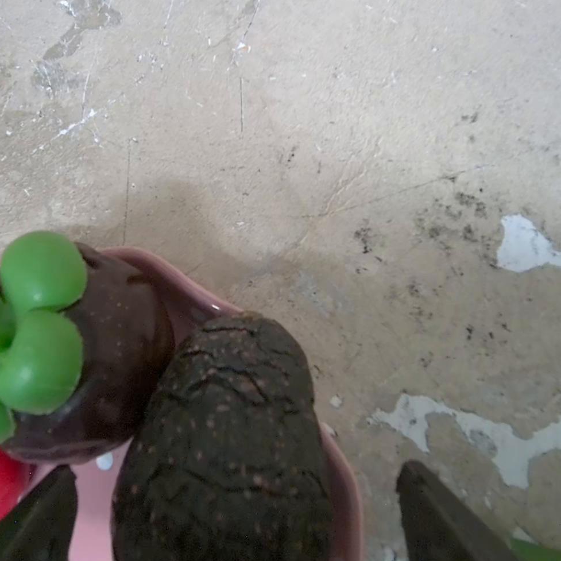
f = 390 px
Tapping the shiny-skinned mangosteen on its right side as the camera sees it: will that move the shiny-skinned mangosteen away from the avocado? Yes
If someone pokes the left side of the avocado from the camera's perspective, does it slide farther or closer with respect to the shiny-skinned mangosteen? Farther
